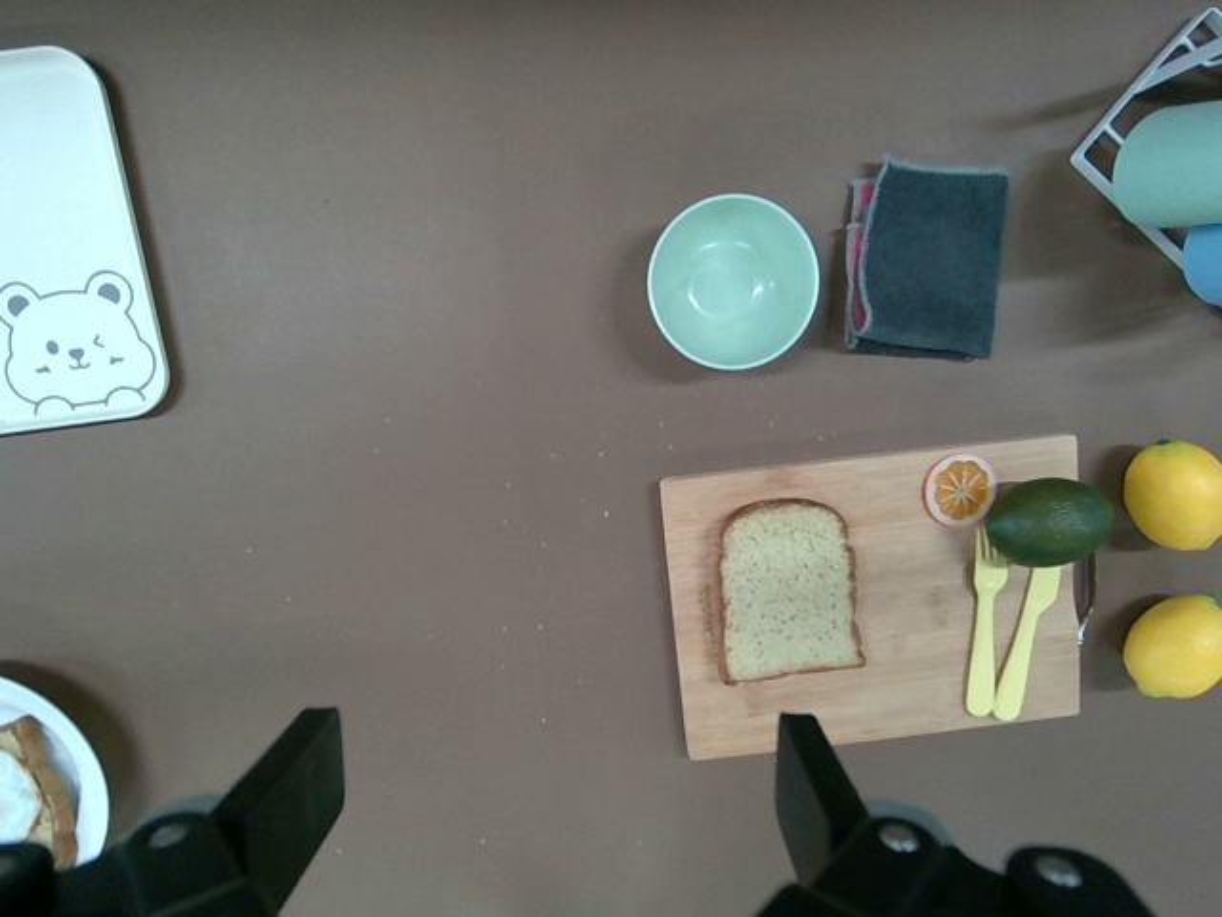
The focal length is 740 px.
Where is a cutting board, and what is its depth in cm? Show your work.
Pixel: (913, 562)
Endpoints: (866, 457), (897, 736)
Size in pixels = √((897 − 866)² + (736 − 457)²) = 281 px
Actual size ≈ 23.8 cm
Depth = focal length × actual size ÷ size in pixels = 740 × 23.8 ÷ 281 = 62.7 cm
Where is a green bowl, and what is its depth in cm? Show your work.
Pixel: (732, 266)
Endpoints: (733, 195), (733, 369)
Size in pixels = 369 − 195 = 174 px
Actual size ≈ 12.1 cm
Depth = focal length × actual size ÷ size in pixels = 740 × 12.1 ÷ 174 = 51.5 cm
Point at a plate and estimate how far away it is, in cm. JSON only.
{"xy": [73, 755], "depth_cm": 58.6}
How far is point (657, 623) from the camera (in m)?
0.608
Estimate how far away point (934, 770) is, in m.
0.630
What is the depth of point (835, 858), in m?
0.103
